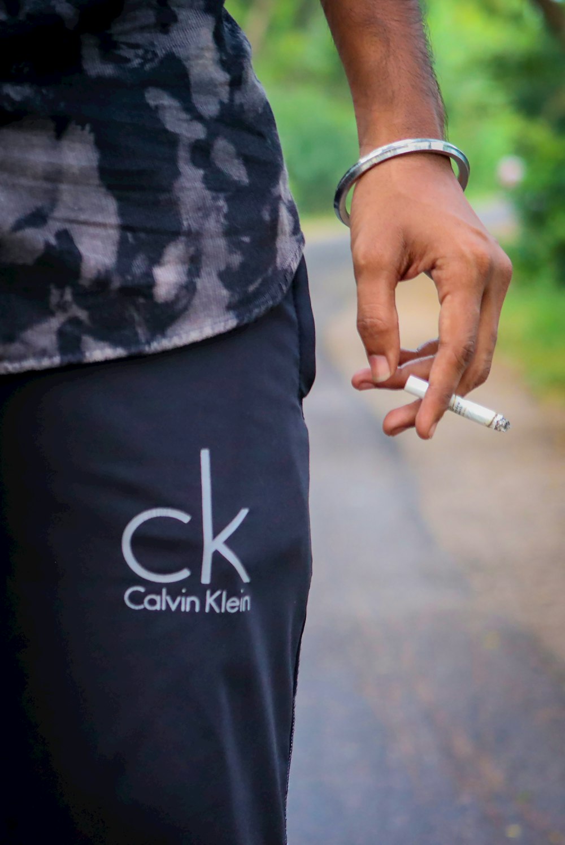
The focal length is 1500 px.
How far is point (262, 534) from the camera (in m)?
0.72
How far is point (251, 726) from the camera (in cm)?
71.7
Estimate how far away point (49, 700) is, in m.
0.70
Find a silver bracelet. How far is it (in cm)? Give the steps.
Pixel: (391, 153)
Edges: (337, 187), (453, 146)
Size in the image = √((453 − 337)² + (187 − 146)²) = 123 px
Physical size ≈ 6.5 cm
Distance from the camera = focal length × physical size / size in the image = 1500 × 6.5 / 123 = 79.3 cm
